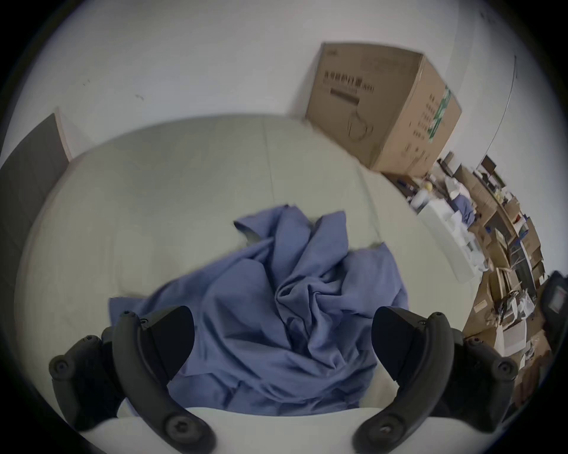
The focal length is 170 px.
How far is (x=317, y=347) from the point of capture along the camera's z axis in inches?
6.44

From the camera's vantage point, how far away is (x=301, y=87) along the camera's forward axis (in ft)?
2.391

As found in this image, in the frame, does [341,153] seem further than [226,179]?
Yes

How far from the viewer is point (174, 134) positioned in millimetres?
511

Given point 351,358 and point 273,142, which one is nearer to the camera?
point 351,358

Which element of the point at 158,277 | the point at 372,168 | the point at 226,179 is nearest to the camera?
the point at 158,277

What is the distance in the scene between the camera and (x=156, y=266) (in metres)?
0.208

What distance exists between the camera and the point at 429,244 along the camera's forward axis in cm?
36.2

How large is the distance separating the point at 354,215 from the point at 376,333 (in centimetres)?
32.1

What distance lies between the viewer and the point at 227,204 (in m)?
0.315

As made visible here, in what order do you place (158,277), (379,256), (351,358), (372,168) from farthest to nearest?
(372,168), (379,256), (158,277), (351,358)

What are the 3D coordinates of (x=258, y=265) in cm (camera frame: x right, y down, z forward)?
(-3.6, 5.1, 22.2)

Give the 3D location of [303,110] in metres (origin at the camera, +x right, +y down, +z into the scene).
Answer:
(0.115, -0.712, 0.852)

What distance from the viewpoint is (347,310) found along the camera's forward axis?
0.195m

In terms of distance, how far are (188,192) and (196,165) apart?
0.364 feet

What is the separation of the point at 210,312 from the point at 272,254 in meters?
0.115

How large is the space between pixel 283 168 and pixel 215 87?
2.136ft

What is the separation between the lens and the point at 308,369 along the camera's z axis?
146 millimetres

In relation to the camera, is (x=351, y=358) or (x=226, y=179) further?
(x=226, y=179)

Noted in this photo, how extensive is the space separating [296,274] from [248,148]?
42.8cm

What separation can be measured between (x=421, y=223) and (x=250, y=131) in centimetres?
69.8

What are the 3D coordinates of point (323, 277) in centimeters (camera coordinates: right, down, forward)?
(5.7, 7.2, 23.3)

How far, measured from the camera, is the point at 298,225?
254mm
